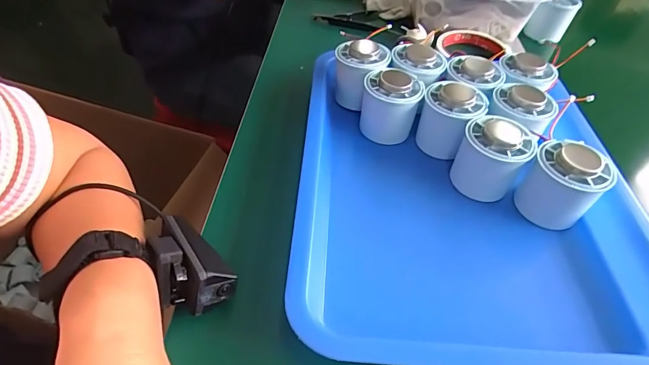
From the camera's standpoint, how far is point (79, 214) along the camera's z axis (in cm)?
28.2

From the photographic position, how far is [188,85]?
0.739 meters

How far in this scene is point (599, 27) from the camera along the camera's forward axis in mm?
1583

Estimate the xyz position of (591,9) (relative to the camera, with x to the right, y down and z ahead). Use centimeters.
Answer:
(104.0, -67.4, 148.6)

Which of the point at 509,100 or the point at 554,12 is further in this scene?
the point at 554,12

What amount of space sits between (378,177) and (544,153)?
0.153 metres

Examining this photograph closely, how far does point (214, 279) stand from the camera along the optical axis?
9.11 inches

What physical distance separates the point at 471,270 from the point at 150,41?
2.313 feet

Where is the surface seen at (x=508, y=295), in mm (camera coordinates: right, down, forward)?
(164, 101, 341)

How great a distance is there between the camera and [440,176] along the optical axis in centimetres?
36.8

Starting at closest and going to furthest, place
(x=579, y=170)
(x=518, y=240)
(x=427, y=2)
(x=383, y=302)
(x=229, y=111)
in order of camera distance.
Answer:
1. (x=579, y=170)
2. (x=518, y=240)
3. (x=383, y=302)
4. (x=427, y=2)
5. (x=229, y=111)

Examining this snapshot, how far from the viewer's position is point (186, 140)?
2.554 feet

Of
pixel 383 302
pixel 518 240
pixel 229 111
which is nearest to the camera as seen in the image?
pixel 518 240

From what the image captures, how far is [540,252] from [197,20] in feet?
2.219

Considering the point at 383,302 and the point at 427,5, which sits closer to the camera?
the point at 383,302

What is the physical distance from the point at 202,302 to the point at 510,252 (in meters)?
0.262

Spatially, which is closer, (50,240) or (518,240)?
(50,240)

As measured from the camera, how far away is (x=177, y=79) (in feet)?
2.396

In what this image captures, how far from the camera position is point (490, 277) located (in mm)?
349

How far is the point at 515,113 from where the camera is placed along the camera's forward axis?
1.085 ft

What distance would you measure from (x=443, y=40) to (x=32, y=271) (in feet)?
3.556

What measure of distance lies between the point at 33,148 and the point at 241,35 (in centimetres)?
54.0

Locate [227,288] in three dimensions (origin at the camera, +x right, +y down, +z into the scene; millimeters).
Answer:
(-61, 67, 241)
